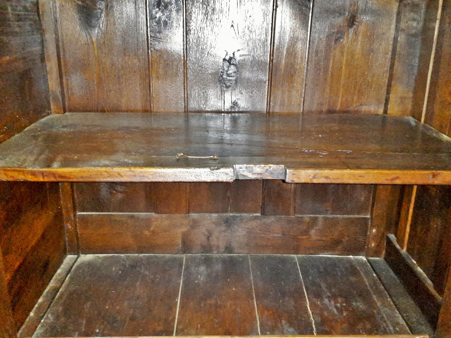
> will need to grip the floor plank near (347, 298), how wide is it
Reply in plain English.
The real-world width of the floor plank near (347, 298) is close to 19.2 centimeters.
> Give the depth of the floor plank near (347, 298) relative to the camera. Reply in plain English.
The depth of the floor plank near (347, 298) is 152.4 centimeters.
